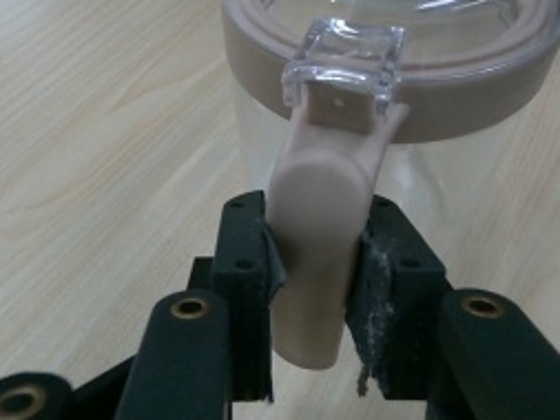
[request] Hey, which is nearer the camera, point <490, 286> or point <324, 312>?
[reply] Point <324, 312>.
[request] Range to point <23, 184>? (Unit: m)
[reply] 0.197 meters.
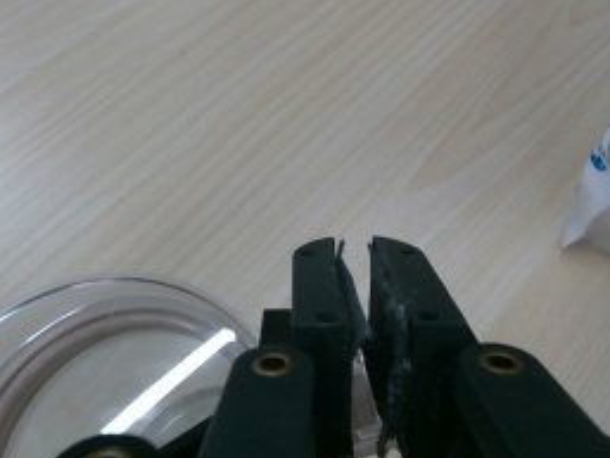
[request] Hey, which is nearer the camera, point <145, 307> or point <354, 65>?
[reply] Point <145, 307>.
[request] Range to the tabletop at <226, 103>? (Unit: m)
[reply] 0.277 meters.
